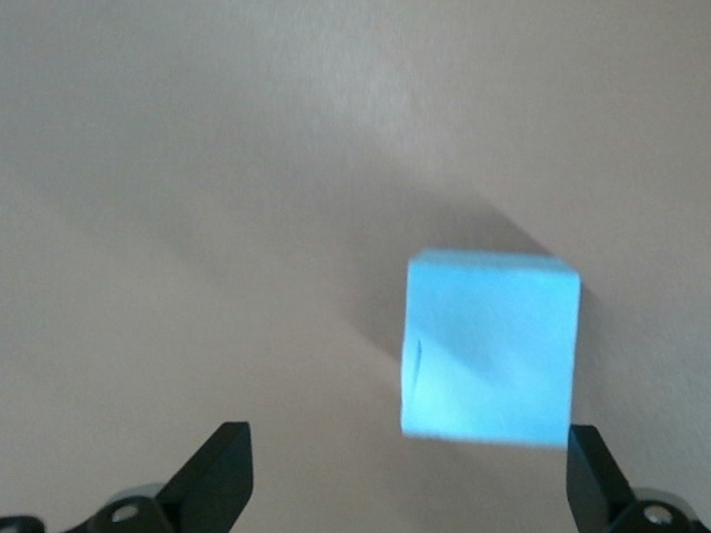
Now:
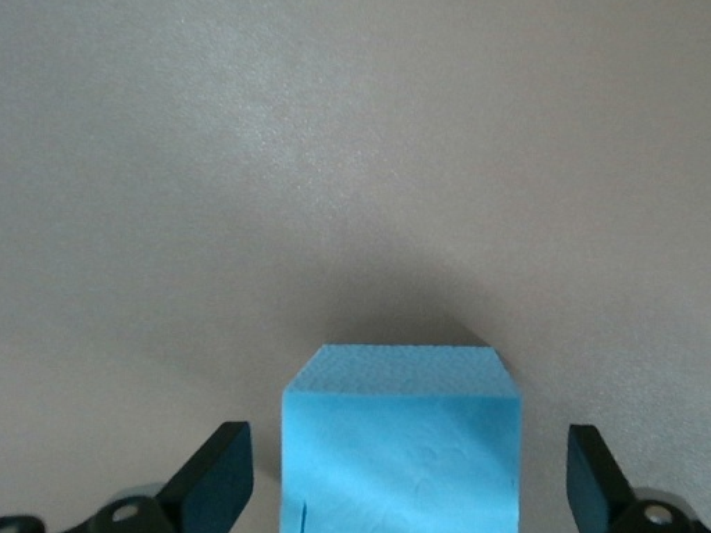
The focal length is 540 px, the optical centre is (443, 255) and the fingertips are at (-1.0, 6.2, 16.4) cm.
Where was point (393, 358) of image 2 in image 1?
[483, 258]
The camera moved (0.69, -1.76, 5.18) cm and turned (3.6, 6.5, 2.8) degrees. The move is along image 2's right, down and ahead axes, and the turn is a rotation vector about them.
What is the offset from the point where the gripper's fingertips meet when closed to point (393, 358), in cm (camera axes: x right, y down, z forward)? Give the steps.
In image 1: (483, 258)
Lens distortion: small
Without the rotation = (483, 258) rotated by (-3.6, -6.5, -2.8) degrees = (423, 292)
Shift in y = 292 - 358 = -66 px
Pixels from centre = 292 - 255 = 37 px
Depth = (focal length × move down - pixels from centre × move ahead) / shift = (540 × (-1.76) - 37 × 5.18) / (-66) = (-950.4 - 191.66) / (-66) = -1142.06 / (-66) = 17.3 cm
Right of the camera = (x - centre x) × depth / focal length = (393 - 443) × 17.3 / 540 = -1.6 cm
Down from the camera = (y - centre y) × depth / focal length = (358 - 255) × 17.3 / 540 = 3.3 cm
From the fingertips = (right, down, depth) - fingertips = (-1.6, 3.3, 17.3) - (-1.0, 6.2, 16.4) = (-0.6, -2.9, 0.9) cm
Between the fingers? no
